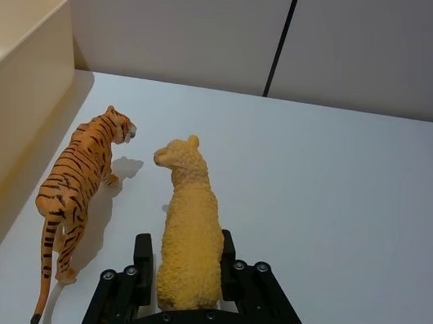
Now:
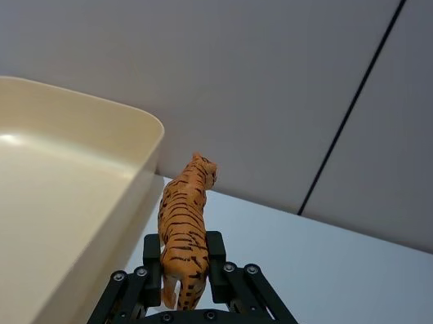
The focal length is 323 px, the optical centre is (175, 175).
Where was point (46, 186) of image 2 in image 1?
out of view
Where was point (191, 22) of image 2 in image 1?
out of view
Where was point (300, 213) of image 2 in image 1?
[265, 94]
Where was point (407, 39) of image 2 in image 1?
out of view
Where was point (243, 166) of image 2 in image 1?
[188, 41]
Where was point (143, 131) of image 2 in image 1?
[48, 7]
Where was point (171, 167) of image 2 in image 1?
[99, 58]
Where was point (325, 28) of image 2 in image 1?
out of view
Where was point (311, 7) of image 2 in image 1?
out of view
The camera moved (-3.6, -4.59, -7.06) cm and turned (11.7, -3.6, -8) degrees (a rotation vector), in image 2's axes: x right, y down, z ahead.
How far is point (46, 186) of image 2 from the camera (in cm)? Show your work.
Same point in image 1: out of view, so can't triangulate
Depth ~ 36.0 cm
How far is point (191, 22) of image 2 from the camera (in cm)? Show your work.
Same point in image 1: out of view, so can't triangulate
Depth ~ 30.4 cm
